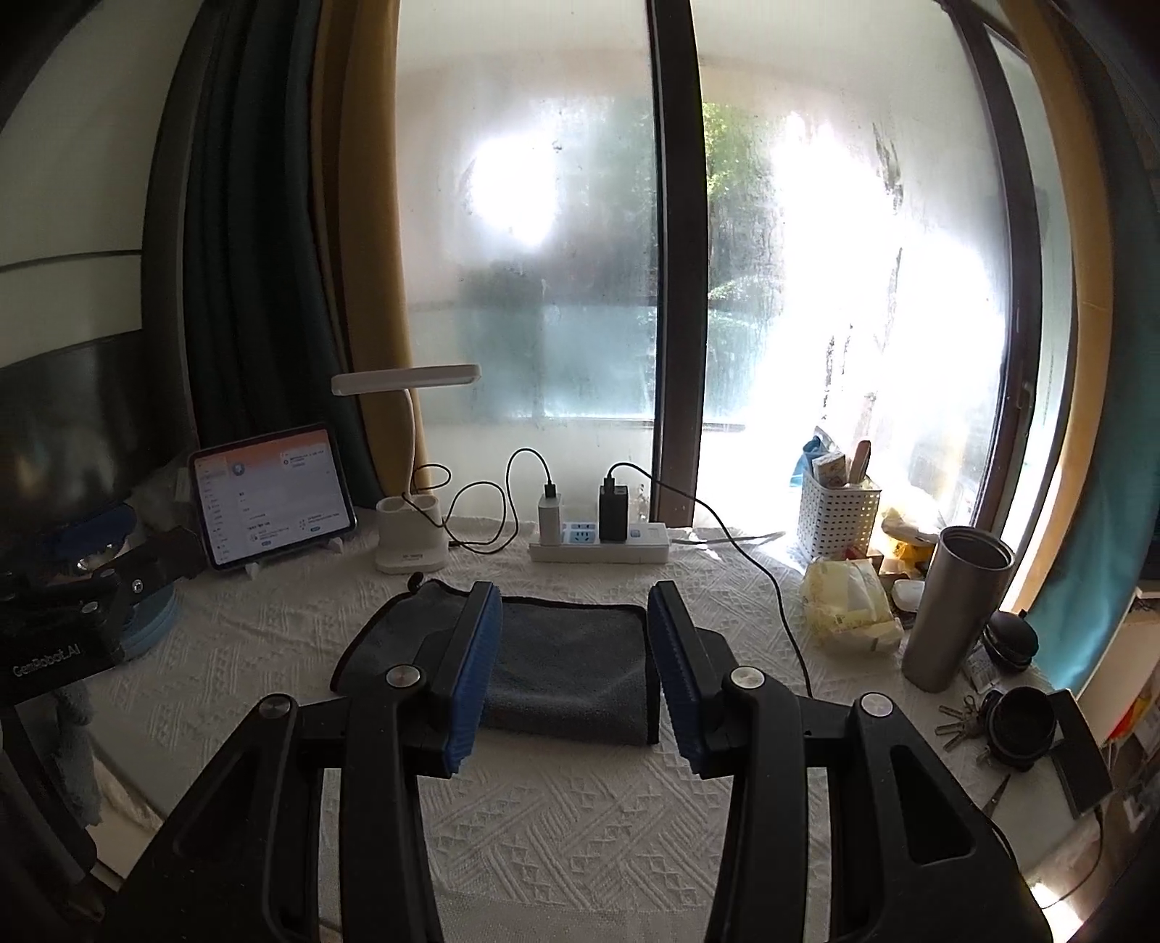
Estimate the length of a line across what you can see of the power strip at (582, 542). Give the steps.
Real span ≈ 18.8 cm
Endpoints: (529, 542), (669, 542)
Span in pixels = 669 - 529 = 140 px
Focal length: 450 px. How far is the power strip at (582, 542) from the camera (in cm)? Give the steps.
Depth = focal length · real span / span in pixels = 450 · 18.8 / 140 = 60.4 cm
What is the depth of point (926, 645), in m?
0.306
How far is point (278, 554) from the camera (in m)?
0.542
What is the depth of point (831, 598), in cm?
40.9
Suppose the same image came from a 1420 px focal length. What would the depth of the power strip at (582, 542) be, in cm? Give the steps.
Depth = focal length · real span / span in pixels = 1420 · 18.8 / 140 = 190.7 cm
